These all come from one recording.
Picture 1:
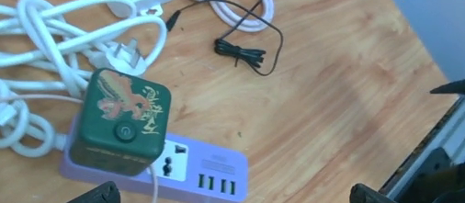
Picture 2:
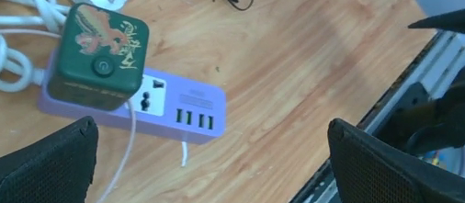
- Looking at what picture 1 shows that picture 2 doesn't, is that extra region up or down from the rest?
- up
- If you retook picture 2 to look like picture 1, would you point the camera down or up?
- up
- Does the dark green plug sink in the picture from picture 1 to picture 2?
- no
